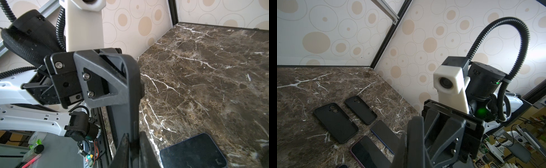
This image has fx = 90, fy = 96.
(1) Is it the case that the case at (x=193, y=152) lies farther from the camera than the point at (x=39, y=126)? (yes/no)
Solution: No
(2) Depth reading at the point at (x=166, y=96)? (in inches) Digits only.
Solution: 15.0
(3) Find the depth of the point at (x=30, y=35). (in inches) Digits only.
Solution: 5.2
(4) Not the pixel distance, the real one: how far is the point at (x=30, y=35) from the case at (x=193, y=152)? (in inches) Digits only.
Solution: 15.8
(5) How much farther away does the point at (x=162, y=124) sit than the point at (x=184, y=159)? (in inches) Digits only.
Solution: 3.0
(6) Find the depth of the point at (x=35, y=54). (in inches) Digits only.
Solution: 5.6
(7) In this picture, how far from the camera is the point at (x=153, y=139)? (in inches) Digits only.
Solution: 12.5
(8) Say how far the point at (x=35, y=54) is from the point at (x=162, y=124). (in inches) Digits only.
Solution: 14.1
